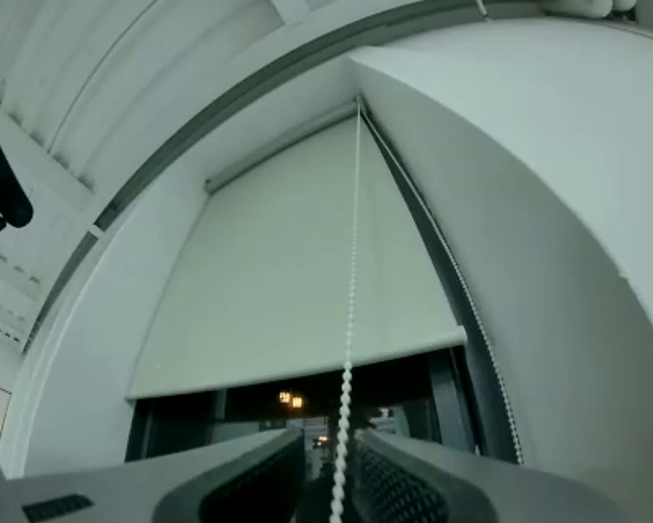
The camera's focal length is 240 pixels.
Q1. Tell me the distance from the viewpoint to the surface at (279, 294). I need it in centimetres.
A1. 48.3

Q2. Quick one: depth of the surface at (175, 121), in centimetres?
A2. 103.0

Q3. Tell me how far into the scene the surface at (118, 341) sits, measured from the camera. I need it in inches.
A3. 21.4

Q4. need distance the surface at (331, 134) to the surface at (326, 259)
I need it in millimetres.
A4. 591

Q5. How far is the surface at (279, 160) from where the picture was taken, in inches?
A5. 36.4

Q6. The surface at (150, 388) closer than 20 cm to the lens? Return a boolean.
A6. false

